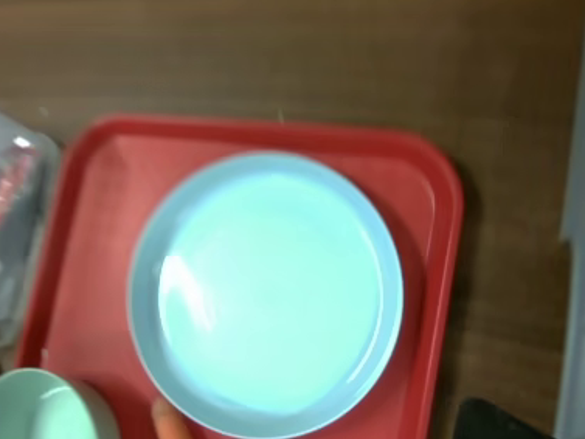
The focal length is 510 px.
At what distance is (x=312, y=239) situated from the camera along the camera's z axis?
1.115ft

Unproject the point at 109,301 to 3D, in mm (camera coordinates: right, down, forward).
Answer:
(-142, 64, 373)

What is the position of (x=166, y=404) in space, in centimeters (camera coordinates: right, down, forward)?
(-8.6, 12.6, 33.1)

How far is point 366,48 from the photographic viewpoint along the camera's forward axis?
36.6 cm

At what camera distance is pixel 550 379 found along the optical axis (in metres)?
0.300

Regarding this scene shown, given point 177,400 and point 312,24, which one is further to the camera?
point 312,24

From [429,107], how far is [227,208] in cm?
14.9

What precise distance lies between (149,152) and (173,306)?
124 mm

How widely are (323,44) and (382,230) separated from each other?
150 mm

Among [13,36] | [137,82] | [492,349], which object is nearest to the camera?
[492,349]

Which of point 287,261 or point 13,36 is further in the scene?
point 13,36

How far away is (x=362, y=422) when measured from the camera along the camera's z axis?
31.3 cm

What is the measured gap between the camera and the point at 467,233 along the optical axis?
0.325 metres

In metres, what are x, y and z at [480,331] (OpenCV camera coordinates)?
(0.109, 0.066, 0.312)

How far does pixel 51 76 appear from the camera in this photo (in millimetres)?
435

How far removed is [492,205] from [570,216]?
0.041m

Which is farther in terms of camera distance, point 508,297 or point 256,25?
point 256,25

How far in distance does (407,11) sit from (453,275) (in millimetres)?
183

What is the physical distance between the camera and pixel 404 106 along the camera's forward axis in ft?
1.152

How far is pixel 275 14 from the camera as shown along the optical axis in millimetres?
390

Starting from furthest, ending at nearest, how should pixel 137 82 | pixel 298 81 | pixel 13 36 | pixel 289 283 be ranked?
pixel 13 36 → pixel 137 82 → pixel 298 81 → pixel 289 283

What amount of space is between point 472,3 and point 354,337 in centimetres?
23.1

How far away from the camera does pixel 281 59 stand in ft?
1.249
